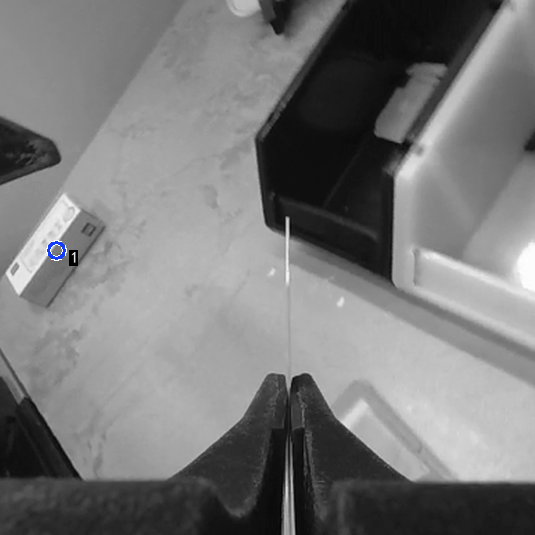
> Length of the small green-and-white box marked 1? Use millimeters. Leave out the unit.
112
